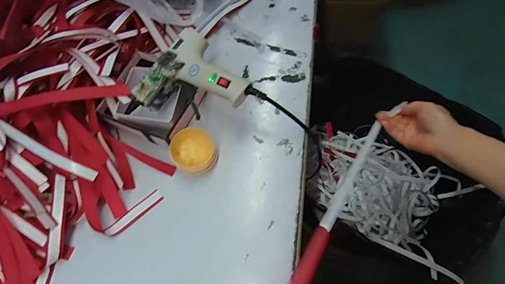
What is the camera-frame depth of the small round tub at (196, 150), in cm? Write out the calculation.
Opposite edges: (169, 150), (218, 150)
Physical size across the line of sight ≈ 5.9 cm
Size in the image = 218 − 169 = 49 px
Focal length ≈ 310 px
Depth = focal length × physical size / size in the image = 310 × 5.9 / 49 = 37.3 cm
